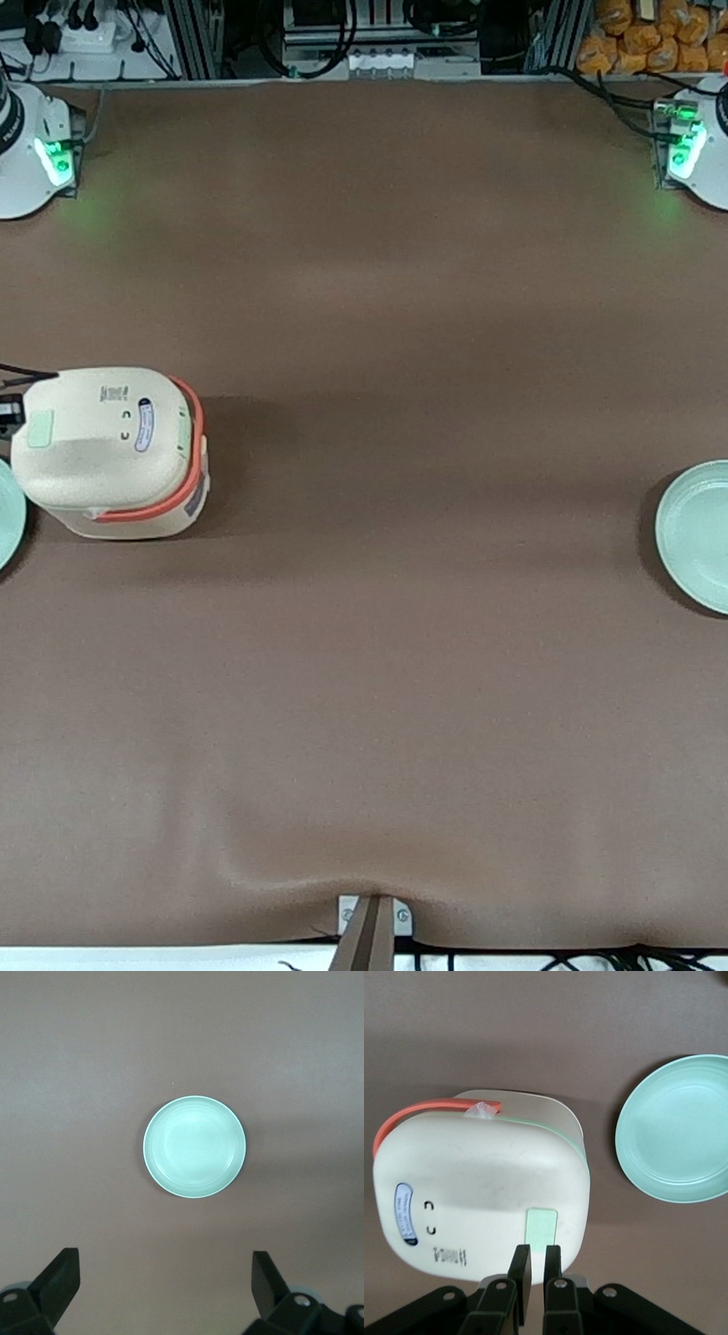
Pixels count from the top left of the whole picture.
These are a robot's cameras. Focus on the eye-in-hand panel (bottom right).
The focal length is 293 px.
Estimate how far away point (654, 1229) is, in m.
0.46
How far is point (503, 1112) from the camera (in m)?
0.26
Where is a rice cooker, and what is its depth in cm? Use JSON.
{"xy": [476, 1187], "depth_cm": 23.1}
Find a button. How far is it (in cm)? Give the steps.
Pixel: (541, 1227)
Edges: (525, 1231), (555, 1234)
Size in pixels = √((555 − 525)² + (1234 − 1231)²) = 30 px
Actual size ≈ 2.5 cm
Depth = focal length × actual size / size in pixels = 293 × 2.5 / 30 = 24.4 cm
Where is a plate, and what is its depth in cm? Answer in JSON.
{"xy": [697, 1127], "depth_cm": 38.5}
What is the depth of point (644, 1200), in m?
0.44
